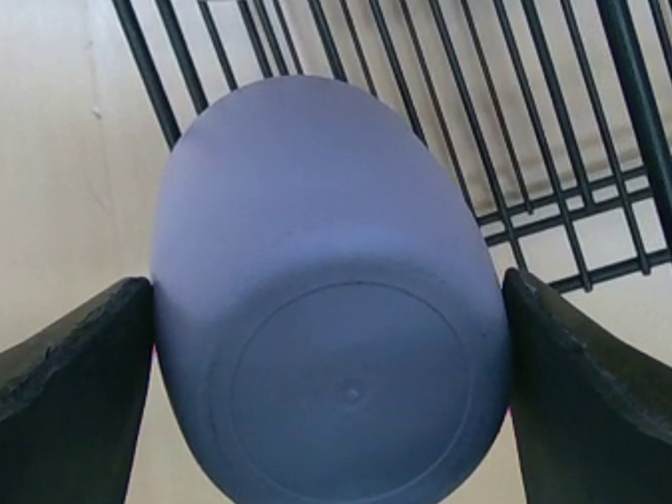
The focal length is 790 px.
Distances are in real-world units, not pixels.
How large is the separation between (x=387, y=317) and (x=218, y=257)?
0.091 feet

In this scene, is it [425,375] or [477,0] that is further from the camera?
[477,0]

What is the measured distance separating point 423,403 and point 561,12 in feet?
0.952

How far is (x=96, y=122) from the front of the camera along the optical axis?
404 mm

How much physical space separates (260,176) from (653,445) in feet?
0.272

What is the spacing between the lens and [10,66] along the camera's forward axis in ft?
1.312

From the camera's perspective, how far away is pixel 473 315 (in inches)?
4.78

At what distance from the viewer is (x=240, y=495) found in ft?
0.427

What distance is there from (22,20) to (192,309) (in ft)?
1.076

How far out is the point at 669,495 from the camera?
6.9 cm

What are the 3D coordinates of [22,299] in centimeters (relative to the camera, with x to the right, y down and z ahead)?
(-17.1, 2.6, 43.6)

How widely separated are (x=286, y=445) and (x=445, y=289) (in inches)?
1.36

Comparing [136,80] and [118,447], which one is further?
[136,80]

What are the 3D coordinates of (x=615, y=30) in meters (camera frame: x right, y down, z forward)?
(0.050, -0.039, 0.136)

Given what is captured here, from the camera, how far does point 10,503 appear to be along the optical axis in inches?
3.44

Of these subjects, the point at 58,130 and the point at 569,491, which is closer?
the point at 569,491

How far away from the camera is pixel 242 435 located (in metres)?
0.124

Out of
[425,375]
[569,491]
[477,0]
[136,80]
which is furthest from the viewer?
[136,80]

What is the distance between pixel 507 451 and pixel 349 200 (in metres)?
0.338

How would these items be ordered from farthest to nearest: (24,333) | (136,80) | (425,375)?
(24,333), (136,80), (425,375)

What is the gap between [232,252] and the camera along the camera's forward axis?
12.2 cm

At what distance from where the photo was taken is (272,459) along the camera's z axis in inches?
4.95

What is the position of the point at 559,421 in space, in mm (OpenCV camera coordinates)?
(30, 23, 106)
